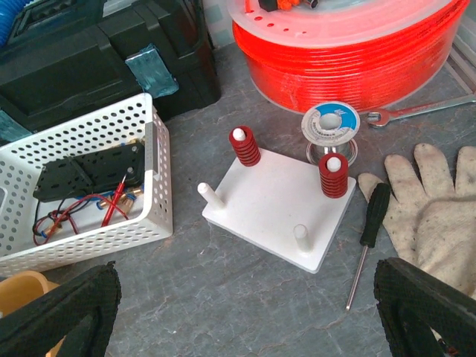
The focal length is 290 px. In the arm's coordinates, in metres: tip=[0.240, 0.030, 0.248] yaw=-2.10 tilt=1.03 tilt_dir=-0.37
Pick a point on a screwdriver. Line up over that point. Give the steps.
Screwdriver: pixel (377, 207)
Where the gripper would land: (302, 326)
Offset right in the image ≈ 0.094 m
Offset up in the image ≈ 0.112 m
Image right, in the arm's axes = (cos(yaw), sin(yaw)) = (cos(-2.10), sin(-2.10)) = (-0.505, -0.863)
Image up, in the arm's axes = (-sin(yaw), cos(yaw)) = (0.863, -0.505)
Move = offset right × image right + offset up × image up = 0.094 × (-0.505, -0.863) + 0.112 × (0.863, -0.505) = (0.049, -0.138) m
Goal = tip + move = (0.240, 0.030) + (0.049, -0.138) = (0.289, -0.108) m
Distance to move = √(0.049² + (-0.138)²) = 0.146 m
Already lined up (within 0.02 m)? 0.146 ≥ 0.02, so no
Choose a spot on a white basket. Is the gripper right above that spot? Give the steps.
White basket: pixel (126, 120)
Where the gripper would land: (302, 326)
Offset right in the image ≈ -0.230 m
Offset up in the image ≈ 0.282 m
Image right, in the arm's axes = (cos(yaw), sin(yaw)) = (cos(-2.10), sin(-2.10)) = (-0.505, -0.863)
Image up, in the arm's axes = (-sin(yaw), cos(yaw)) = (0.863, -0.505)
Move = offset right × image right + offset up × image up = -0.230 × (-0.505, -0.863) + 0.282 × (0.863, -0.505) = (0.360, 0.056) m
Goal = tip + move = (0.240, 0.030) + (0.360, 0.056) = (0.600, 0.086) m
Distance to move = √(0.360² + 0.056²) = 0.364 m
Lined up (within 0.02 m)? 0.364 ≥ 0.02, so no
